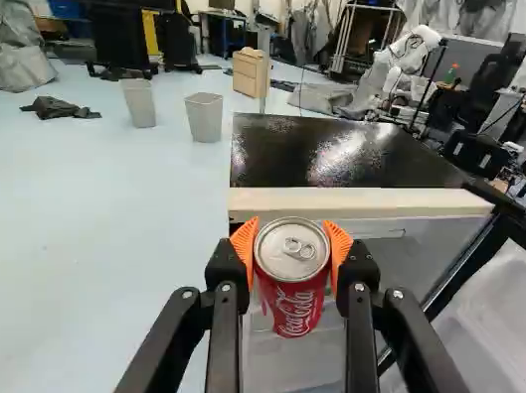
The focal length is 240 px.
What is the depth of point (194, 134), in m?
2.17
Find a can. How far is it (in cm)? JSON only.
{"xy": [290, 245], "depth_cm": 17.7}
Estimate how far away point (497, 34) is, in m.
3.28
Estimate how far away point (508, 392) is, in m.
0.35
